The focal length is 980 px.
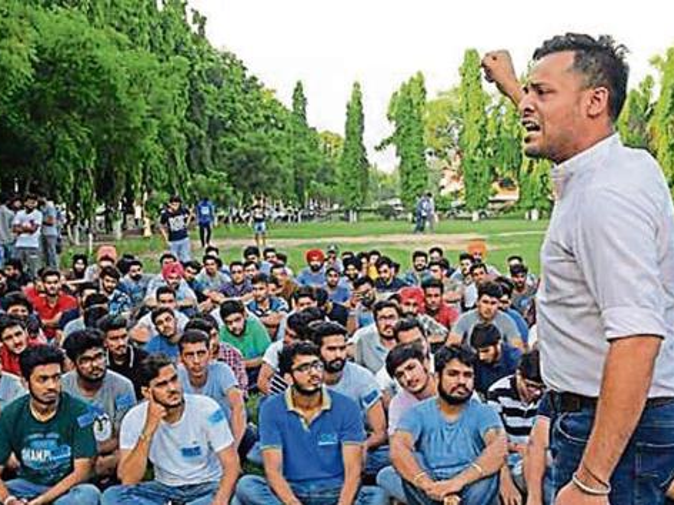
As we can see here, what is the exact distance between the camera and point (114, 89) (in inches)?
747

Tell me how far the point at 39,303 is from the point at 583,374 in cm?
774

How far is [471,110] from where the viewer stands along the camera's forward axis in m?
51.2

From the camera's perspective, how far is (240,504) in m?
4.97

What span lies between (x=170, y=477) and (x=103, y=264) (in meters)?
5.26

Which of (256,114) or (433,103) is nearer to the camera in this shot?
(256,114)

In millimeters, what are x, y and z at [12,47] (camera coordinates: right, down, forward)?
(-4474, -2822, 13531)

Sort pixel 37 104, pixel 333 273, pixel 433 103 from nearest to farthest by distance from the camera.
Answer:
pixel 333 273 → pixel 37 104 → pixel 433 103

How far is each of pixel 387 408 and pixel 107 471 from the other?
1.61 meters

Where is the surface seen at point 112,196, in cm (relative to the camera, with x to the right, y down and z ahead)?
(-561, -141, 2448)

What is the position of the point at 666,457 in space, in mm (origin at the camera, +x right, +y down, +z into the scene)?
(591, 368, 1763)

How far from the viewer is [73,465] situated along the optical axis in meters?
4.95

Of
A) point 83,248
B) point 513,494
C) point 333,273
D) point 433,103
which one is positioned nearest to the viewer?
point 513,494

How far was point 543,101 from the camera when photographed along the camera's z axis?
5.91ft

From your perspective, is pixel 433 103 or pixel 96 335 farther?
pixel 433 103

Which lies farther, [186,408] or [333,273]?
[333,273]

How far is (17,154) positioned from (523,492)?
15.5m

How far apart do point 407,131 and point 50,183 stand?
3549 centimetres

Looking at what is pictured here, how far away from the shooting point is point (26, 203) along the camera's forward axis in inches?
562

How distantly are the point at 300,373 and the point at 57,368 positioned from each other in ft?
3.98

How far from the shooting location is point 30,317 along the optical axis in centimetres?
727

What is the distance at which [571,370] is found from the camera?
1.77 m

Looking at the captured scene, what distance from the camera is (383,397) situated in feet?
19.2
